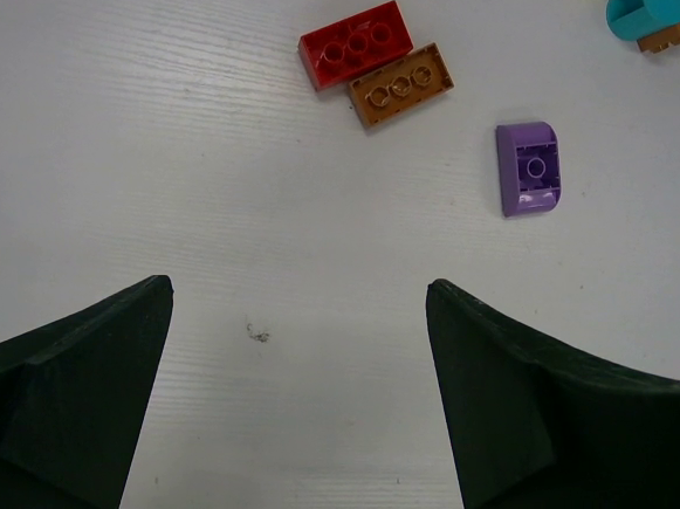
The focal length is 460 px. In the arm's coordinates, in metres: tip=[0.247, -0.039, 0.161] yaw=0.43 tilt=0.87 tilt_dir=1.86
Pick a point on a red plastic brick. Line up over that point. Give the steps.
Red plastic brick: at (347, 49)
Spot straight below the gripper: (266, 255)
Error right in the image ≈ 0.046 m
Error up in the image ≈ 0.125 m
Image right, in the arm's axes = (cos(yaw), sin(yaw)) = (cos(0.43), sin(0.43)) = (0.909, 0.417)
Image up, in the arm's axes = (-sin(yaw), cos(yaw)) = (-0.417, 0.909)
Move = error right * image right + error up * image up = 0.046 * (0.909, 0.417) + 0.125 * (-0.417, 0.909) = (-0.010, 0.133) m
Target = tip + move = (0.247, -0.039) + (-0.010, 0.133) = (0.237, 0.094) m
Distance to move = sqrt((-0.010)^2 + 0.133^2) = 0.133 m
Lined up to begin with (within 0.02 m)? 0.133 >= 0.02, so no
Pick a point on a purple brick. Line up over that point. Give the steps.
Purple brick: at (529, 151)
Spot straight below the gripper: (266, 255)
Error right in the image ≈ 0.172 m
Error up in the image ≈ 0.070 m
Image right, in the arm's axes = (cos(yaw), sin(yaw)) = (cos(0.43), sin(0.43)) = (0.909, 0.417)
Image up, in the arm's axes = (-sin(yaw), cos(yaw)) = (-0.417, 0.909)
Move = error right * image right + error up * image up = 0.172 * (0.909, 0.417) + 0.070 * (-0.417, 0.909) = (0.127, 0.135) m
Target = tip + move = (0.247, -0.039) + (0.127, 0.135) = (0.374, 0.096) m
Distance to move = sqrt(0.127^2 + 0.135^2) = 0.185 m
Lined up to begin with (within 0.02 m)? 0.185 >= 0.02, so no
